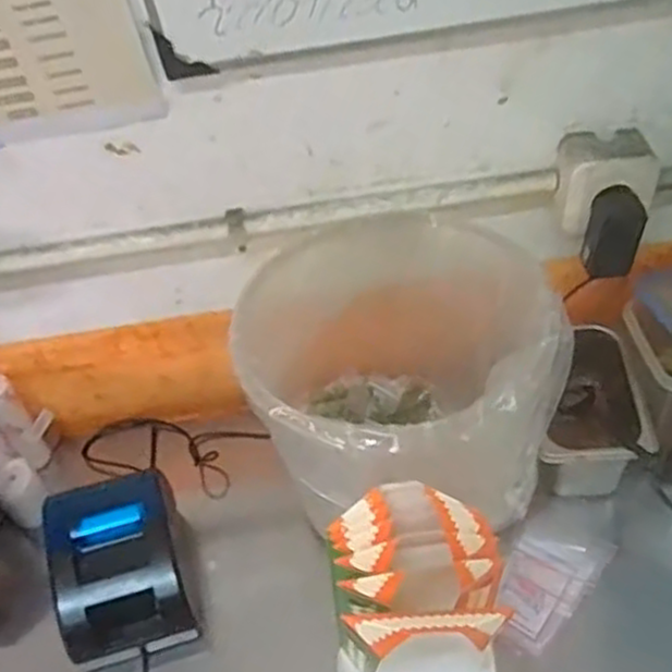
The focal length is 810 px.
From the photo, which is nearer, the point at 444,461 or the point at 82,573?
the point at 444,461

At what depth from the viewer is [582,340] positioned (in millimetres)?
862

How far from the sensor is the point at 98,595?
0.713m

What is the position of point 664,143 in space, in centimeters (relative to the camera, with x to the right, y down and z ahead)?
(30.1, -17.5, 74.6)

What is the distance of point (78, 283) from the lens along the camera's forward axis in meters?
0.795

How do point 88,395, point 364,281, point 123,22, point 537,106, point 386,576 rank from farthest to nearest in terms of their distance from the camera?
point 88,395 > point 364,281 > point 537,106 > point 123,22 > point 386,576

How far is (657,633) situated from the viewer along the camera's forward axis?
118.0 cm

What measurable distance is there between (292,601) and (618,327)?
0.472 meters

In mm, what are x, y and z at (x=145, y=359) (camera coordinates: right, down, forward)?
(-195, 26, 854)

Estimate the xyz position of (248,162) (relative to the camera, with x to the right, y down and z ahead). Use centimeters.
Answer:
(-7.4, -14.7, 72.7)

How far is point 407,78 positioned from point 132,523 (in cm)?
46.0

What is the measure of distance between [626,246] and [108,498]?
1.733 ft

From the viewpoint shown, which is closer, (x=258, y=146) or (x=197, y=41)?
(x=197, y=41)

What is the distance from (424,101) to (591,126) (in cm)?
15.5

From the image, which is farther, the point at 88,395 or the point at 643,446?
the point at 88,395

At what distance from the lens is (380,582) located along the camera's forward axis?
483 millimetres

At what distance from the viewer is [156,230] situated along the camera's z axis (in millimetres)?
755

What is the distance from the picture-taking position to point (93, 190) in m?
0.737

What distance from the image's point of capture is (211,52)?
64.8 centimetres

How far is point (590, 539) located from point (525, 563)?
0.233ft

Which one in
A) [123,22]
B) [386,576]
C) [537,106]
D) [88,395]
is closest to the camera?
[386,576]

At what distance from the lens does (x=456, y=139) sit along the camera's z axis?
723mm

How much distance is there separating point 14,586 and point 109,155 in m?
0.417
